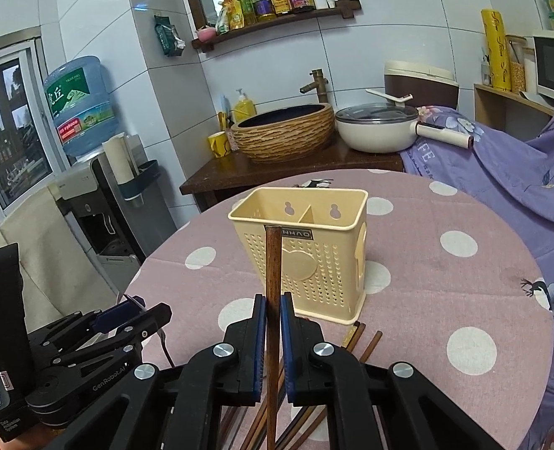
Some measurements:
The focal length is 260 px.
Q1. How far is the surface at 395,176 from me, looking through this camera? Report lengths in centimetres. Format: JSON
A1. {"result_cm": 59.2}

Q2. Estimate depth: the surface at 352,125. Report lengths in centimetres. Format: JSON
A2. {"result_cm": 70.0}

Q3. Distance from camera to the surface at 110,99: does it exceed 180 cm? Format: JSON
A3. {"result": false}

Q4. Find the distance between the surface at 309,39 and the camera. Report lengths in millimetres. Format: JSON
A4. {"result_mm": 900}

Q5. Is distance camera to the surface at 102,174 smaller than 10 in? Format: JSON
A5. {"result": false}

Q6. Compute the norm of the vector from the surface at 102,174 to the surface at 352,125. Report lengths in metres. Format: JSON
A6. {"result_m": 0.842}

